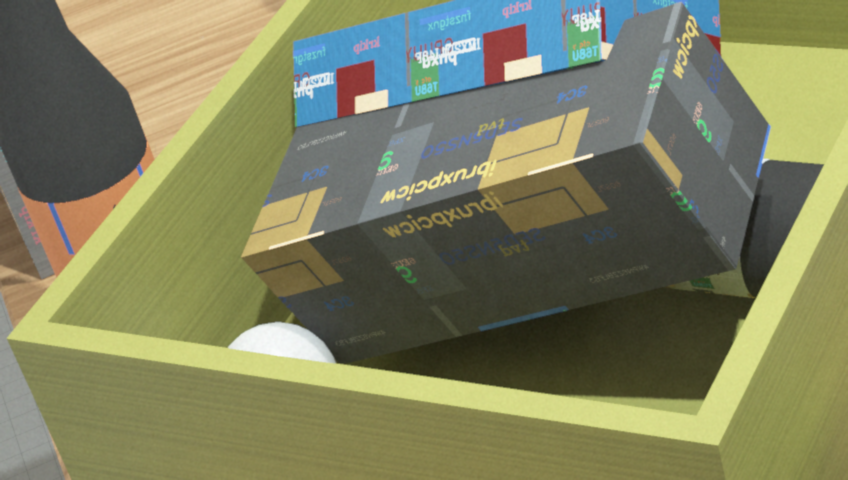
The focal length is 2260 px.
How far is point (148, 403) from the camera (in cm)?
88.0
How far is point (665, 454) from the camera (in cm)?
76.6
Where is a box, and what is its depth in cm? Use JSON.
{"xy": [515, 196], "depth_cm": 88.0}
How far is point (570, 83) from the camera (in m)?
0.896
